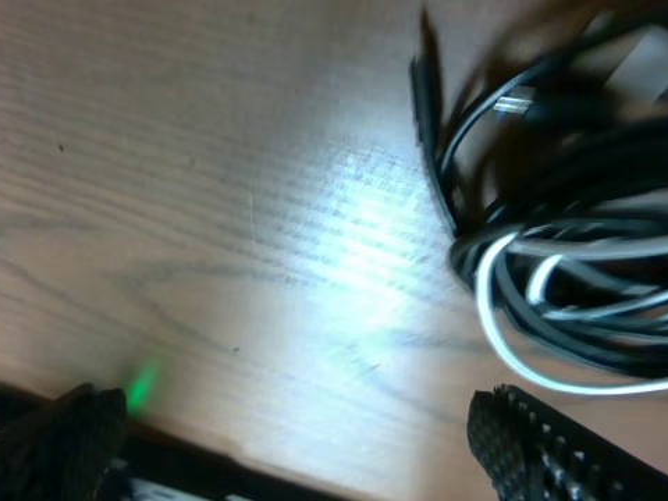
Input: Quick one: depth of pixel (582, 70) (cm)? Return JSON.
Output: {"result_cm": 12.9}
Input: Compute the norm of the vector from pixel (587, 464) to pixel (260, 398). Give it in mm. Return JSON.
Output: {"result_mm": 221}
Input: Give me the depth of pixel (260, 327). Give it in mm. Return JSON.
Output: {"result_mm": 225}
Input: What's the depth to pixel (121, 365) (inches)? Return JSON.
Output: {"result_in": 10.8}
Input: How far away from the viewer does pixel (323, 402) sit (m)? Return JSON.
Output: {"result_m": 0.255}
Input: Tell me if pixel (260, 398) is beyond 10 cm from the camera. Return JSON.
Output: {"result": true}
